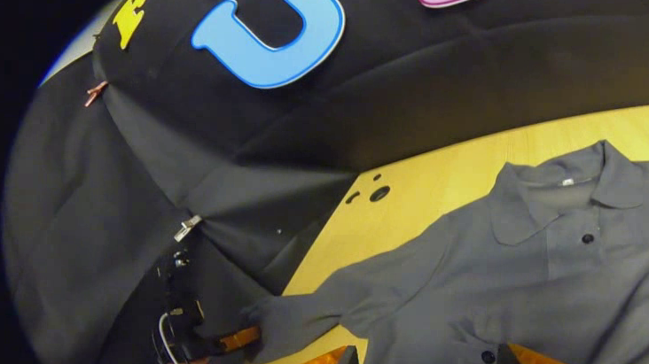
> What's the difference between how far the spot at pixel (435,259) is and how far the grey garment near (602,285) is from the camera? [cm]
approx. 20.5 centimeters
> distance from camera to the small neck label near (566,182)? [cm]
approx. 28.0 centimeters
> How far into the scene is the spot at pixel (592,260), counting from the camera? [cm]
approx. 17.4 centimeters
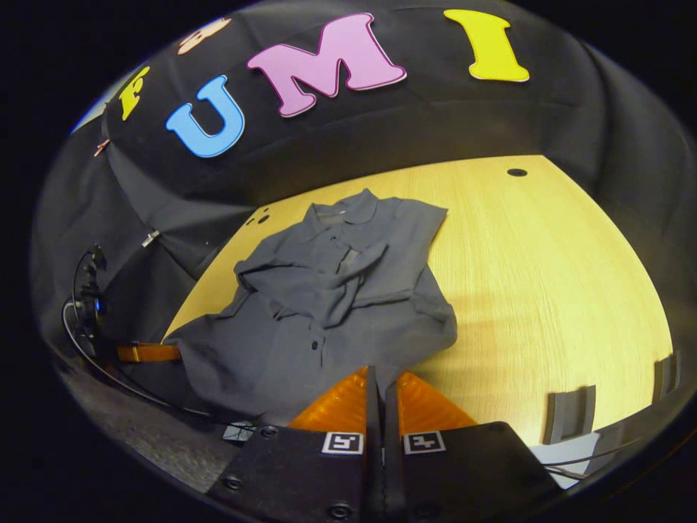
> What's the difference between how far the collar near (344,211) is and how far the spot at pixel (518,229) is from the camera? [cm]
approx. 26.9 centimeters
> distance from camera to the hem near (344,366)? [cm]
approx. 26.6 centimeters
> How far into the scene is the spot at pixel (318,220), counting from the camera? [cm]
approx. 60.1 centimeters
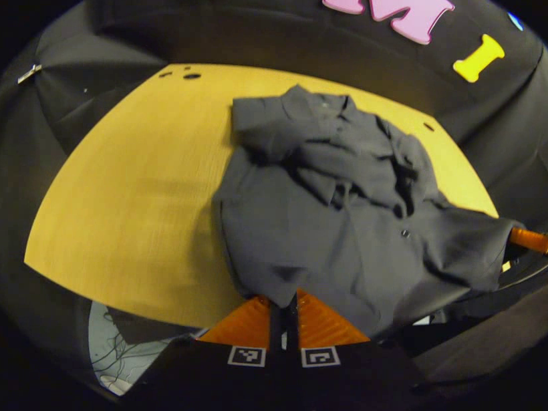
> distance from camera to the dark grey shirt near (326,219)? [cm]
approx. 27.9 centimeters
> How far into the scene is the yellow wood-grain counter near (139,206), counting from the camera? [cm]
approx. 25.6 centimeters
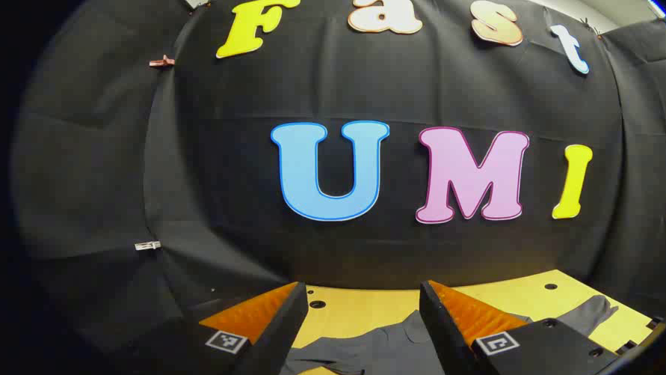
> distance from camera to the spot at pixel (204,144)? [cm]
approx. 72.8 centimeters
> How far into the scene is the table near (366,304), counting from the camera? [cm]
approx. 67.9 centimeters
